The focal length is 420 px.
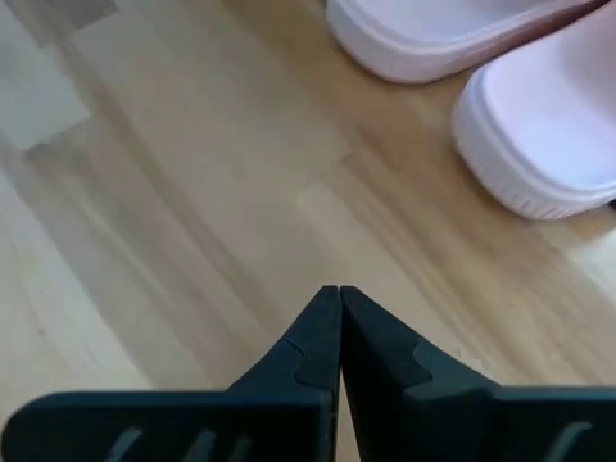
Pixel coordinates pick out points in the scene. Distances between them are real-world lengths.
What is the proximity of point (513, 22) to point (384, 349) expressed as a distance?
196mm

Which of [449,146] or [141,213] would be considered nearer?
[141,213]

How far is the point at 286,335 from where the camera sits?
3.01 inches

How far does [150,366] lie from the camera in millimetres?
155

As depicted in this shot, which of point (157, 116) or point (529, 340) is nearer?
point (529, 340)

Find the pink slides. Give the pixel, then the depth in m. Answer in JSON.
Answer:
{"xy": [566, 116], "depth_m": 0.184}

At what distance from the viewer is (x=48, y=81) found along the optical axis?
19.8 cm

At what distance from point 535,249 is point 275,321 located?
0.119 meters

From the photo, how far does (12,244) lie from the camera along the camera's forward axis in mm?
168

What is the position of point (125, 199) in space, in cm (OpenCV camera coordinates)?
(-7.9, -1.4, 17.9)

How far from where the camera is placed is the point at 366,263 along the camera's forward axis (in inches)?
7.02

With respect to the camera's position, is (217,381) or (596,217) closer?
(217,381)

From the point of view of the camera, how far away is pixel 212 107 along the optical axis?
20.0 centimetres

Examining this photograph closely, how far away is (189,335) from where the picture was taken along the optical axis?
0.161 metres

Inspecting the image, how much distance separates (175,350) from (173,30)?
16.2 cm

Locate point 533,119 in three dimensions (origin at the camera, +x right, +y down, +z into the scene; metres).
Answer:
(0.095, -0.047, 0.177)

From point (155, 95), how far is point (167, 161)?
1.47 inches

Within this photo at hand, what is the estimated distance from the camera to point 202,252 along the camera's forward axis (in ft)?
0.569
